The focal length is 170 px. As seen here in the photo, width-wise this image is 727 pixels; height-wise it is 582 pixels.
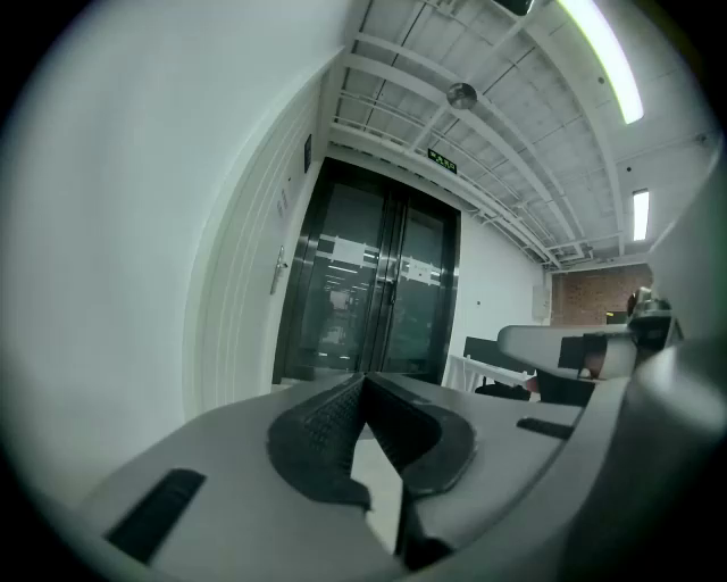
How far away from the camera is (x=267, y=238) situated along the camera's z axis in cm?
76.0

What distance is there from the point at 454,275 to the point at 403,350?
1103 mm

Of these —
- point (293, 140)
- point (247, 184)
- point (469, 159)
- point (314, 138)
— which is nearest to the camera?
point (247, 184)

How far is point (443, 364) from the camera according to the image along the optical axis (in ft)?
6.064

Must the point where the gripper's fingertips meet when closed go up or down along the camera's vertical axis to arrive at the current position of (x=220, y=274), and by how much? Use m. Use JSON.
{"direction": "up", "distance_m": 0.098}

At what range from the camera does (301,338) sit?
1.548 m

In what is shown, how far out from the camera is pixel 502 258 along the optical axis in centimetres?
227.7

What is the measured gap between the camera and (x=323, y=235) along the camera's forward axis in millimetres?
1660

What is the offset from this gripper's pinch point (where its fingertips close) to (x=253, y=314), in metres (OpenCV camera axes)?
(-0.565, 0.073, 0.673)

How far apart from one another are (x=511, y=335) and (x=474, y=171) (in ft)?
7.473

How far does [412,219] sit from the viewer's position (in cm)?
194.7

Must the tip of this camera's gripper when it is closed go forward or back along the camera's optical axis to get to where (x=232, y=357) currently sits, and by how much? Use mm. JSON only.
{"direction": "forward", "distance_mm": 449}

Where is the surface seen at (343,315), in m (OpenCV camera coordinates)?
(-0.192, 0.258, 1.678)

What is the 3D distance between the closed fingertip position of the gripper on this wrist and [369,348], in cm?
170.0

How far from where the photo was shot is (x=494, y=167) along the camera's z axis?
136.7 cm

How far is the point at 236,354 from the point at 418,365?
185.9 centimetres

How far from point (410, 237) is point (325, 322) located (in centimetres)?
135.4

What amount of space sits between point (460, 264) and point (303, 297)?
189.1cm

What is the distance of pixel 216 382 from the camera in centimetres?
42.3

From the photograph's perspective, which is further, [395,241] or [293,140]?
[395,241]

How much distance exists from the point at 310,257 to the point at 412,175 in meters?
1.631

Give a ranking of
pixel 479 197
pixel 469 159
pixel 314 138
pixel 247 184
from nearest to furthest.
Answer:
pixel 247 184 < pixel 314 138 < pixel 469 159 < pixel 479 197

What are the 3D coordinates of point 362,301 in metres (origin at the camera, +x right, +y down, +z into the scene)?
(0.000, 0.125, 1.736)

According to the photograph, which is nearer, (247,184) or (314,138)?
(247,184)

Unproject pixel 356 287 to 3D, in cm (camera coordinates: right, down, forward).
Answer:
(-7.0, -2.6, 172.6)

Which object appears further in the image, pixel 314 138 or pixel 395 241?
pixel 395 241

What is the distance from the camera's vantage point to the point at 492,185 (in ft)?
5.228
